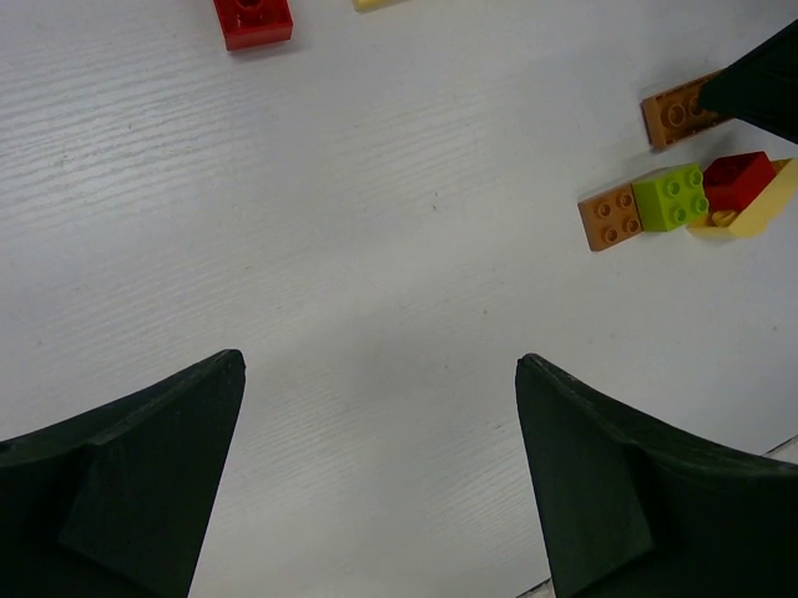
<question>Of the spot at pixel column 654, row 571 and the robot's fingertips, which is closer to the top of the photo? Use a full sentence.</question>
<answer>The robot's fingertips are nearer the top of the photo than the spot at pixel column 654, row 571.</answer>
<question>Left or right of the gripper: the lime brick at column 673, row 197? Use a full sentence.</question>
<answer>To center on the lime brick at column 673, row 197, the arm must translate right.</answer>
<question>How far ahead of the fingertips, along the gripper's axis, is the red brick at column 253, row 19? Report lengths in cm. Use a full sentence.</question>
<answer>The approach depth from the fingertips to the red brick at column 253, row 19 is about 15.5 cm.</answer>
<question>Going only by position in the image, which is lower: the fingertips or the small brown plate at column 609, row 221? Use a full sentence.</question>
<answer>The fingertips are lower in the image.</answer>
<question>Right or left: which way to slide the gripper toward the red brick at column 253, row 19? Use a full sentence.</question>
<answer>For alignment with the red brick at column 253, row 19, the direction of travel is left.</answer>
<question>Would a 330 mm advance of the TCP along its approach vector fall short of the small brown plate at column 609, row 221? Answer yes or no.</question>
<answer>no</answer>
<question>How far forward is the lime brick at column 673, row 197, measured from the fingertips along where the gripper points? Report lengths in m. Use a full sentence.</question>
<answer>In the pointing direction, the distance still to close between the jaws and the lime brick at column 673, row 197 is 0.140 m.</answer>
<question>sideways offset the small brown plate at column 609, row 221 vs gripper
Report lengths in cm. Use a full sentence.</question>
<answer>The lateral move that lines the hand up with the small brown plate at column 609, row 221 is 13.4 cm to the right.</answer>
